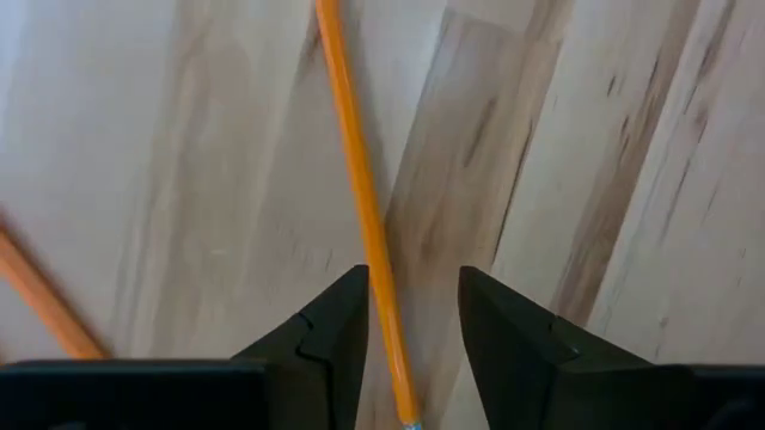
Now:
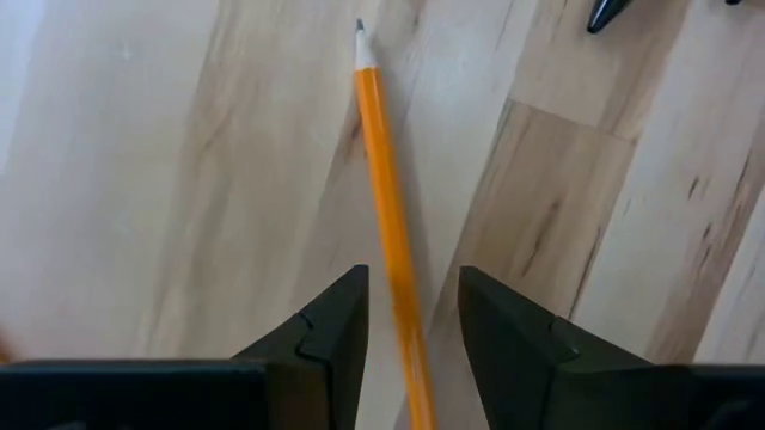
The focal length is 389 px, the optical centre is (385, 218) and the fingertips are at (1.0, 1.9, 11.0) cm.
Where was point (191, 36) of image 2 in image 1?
out of view
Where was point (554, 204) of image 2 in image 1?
[491, 102]
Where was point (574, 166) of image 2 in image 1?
[507, 68]
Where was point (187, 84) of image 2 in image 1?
out of view
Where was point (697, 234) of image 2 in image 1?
[616, 127]
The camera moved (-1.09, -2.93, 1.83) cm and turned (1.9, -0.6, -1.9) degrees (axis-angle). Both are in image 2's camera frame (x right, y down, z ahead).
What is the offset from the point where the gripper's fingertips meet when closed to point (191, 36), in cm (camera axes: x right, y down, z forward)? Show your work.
Match in image 1: out of view, so can't triangulate
Depth ≈ 10.3 cm
Right of the camera = (x - centre x) · depth / focal length = (191 - 385) · 10.3 / 389 = -5.1 cm
Down from the camera = (y - centre y) · depth / focal length = (36 - 218) · 10.3 / 389 = -4.8 cm
From the fingertips = (right, down, depth) - fingertips = (-5.1, -4.8, 10.3) - (1.0, 1.9, 11.0) = (-6.1, -6.7, -0.7) cm
Between the fingers? no
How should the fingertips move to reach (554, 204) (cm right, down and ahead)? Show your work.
Match in image 1: (491, 102)
Lens distortion: small
Corrected for the turn = (491, 102) rotated by (-1.9, 0.6, 1.9) degrees = (498, 119)
Shift in y = 119 - 204 = -85 px
Pixels from centre = 119 - 218 = -99 px
Depth = (focal length · move down - pixels from centre · move ahead) / shift = (389 · (-2.93) - (-99) · 1.83) / (-85) = (-1139.77 - (-181.17)) / (-85) = -958.6 / (-85) = 11.3 cm
Right of the camera = (x - centre x) · depth / focal length = (554 - 385) · 11.3 / 389 = 4.9 cm
Down from the camera = (y - centre y) · depth / focal length = (204 - 218) · 11.3 / 389 = -0.4 cm
From the fingertips = (right, down, depth) - fingertips = (4.9, -0.4, 11.3) - (1.0, 1.9, 11.0) = (3.9, -2.3, 0.3) cm
Between the fingers? no
